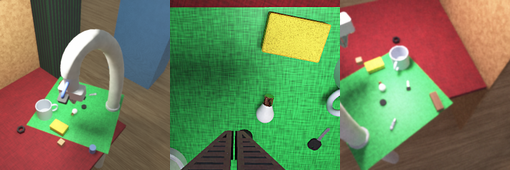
The actual distance between the bulb near (266,110) and the surface at (220,25) is close to 16.1 centimetres.
The Euclidean distance from the key near (317,141) to the sponge near (294,36) measures 22.3 centimetres.
From the lens, the sponge near (294,36) is about 31.4 centimetres away.
Checking the key near (317,141) against the bulb near (266,110), the one with less depth is the bulb.
Depth comparison of the surface at (337,88) and the surface at (296,26): the farther is the surface at (337,88).
The surface at (299,21) has a depth from the camera of 30.6 centimetres.
